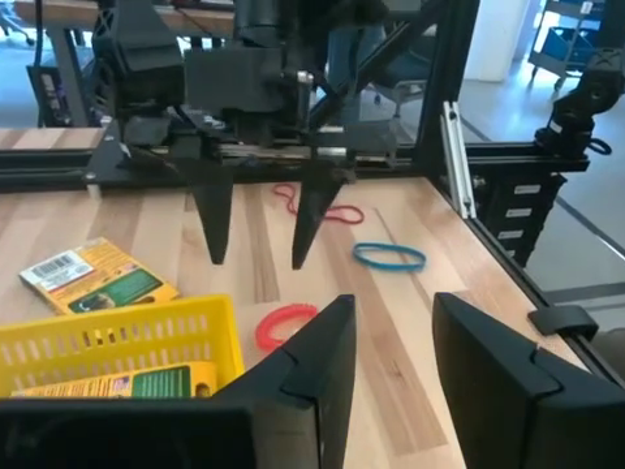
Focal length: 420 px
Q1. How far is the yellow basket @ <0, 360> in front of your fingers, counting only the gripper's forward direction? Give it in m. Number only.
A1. 0.112

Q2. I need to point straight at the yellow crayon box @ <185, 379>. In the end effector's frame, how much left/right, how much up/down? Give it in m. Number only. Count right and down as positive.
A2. [-0.122, 0.120]

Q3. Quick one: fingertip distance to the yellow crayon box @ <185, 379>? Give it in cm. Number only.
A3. 21.1

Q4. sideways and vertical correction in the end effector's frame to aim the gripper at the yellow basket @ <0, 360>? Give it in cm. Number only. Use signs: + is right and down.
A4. [-22.6, 9.8]

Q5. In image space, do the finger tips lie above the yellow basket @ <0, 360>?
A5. yes

